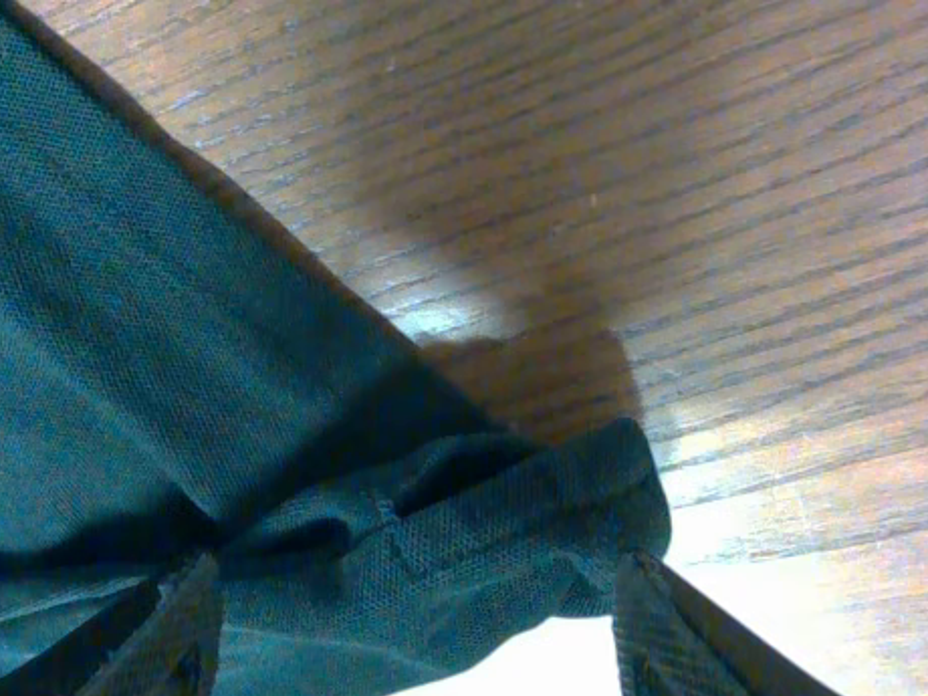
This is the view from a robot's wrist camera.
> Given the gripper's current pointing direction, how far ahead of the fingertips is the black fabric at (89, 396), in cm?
4.1 cm.
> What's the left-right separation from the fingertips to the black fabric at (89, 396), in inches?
Left by 2.5 in.
